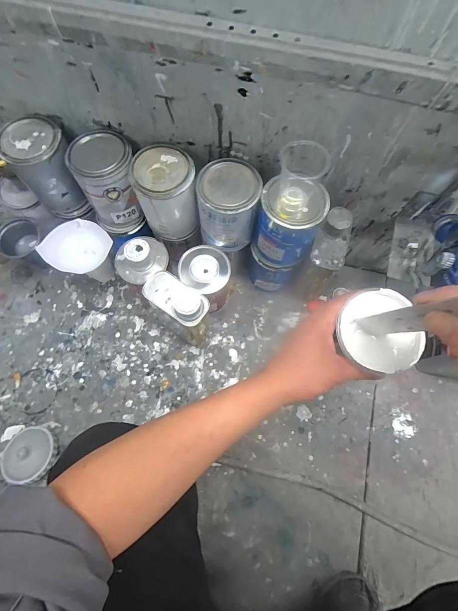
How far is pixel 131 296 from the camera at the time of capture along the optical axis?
720mm

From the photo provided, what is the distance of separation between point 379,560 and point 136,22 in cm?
90.7

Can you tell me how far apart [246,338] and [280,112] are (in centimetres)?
43.8

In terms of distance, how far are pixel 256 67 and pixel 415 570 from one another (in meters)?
0.854

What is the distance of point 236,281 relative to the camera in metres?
0.740

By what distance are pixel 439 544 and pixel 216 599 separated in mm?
425

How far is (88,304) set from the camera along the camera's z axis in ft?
2.357

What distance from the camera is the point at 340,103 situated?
0.409m

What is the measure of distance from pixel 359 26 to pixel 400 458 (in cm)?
71.0

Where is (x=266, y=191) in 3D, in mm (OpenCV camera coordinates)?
(61, -186, 505)

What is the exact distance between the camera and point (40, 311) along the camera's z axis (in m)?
0.708

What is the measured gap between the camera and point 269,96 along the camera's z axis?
420mm

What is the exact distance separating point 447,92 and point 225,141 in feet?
0.988

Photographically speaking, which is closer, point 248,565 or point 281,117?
point 281,117

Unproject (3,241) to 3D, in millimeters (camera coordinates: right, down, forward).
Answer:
(-476, -136, 654)

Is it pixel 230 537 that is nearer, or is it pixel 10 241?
pixel 230 537

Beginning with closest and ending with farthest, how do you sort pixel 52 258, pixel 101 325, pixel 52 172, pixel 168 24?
pixel 168 24 → pixel 52 172 → pixel 52 258 → pixel 101 325

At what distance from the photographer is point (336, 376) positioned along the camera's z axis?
1.038ft

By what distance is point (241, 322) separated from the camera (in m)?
0.712

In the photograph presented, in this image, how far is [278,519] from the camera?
1.934ft

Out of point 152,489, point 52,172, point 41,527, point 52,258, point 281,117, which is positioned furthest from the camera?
point 52,258

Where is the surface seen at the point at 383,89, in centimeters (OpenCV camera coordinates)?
(17.2, -24.1, 34.5)
